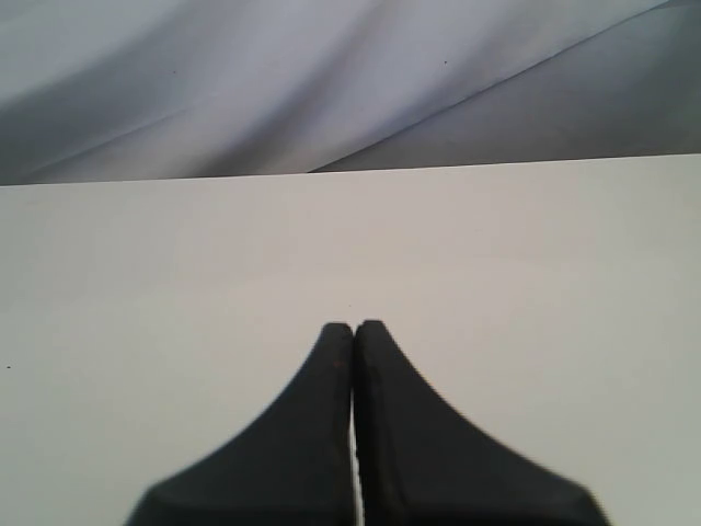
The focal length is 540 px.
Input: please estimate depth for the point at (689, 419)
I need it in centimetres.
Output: 33.7
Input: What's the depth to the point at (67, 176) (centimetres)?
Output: 95.2
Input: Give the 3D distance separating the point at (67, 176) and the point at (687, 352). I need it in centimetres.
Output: 94.4
